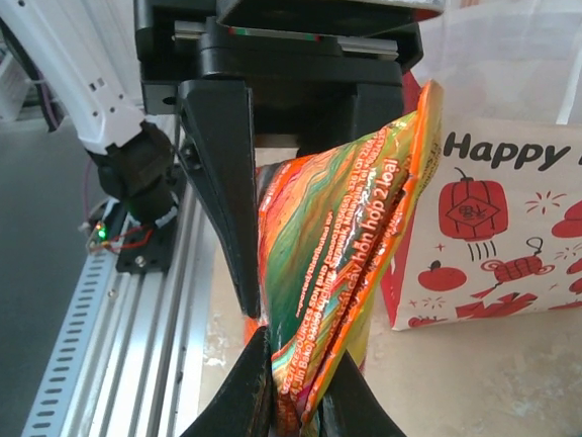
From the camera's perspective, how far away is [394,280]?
0.39 m

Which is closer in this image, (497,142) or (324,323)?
(324,323)

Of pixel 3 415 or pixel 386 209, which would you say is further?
pixel 3 415

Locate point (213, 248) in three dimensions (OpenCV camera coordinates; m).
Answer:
(-0.101, 0.039, 0.519)

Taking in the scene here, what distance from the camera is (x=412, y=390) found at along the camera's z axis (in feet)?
1.25

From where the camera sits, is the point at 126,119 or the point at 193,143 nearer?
the point at 193,143

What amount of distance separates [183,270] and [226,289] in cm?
6.8

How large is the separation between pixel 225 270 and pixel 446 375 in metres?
0.27

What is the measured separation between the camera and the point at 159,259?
507mm

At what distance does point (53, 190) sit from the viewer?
0.64 m

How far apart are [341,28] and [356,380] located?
0.10 meters

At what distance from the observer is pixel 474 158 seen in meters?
0.24

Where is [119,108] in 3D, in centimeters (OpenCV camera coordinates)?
(-18.8, -12.0, 43.3)

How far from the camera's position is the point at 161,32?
0.422ft

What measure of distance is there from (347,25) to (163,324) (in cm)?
41.8

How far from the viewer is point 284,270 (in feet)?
0.26

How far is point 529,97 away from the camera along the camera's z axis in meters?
0.38
